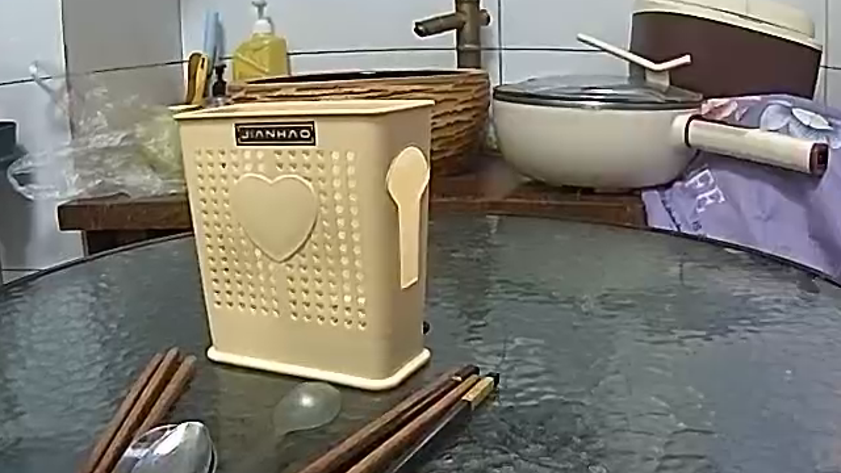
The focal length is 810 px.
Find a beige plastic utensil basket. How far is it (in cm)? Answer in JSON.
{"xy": [308, 196], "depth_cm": 43.4}
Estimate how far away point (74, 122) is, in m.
1.110
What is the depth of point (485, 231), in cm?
82.9
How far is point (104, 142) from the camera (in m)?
1.081
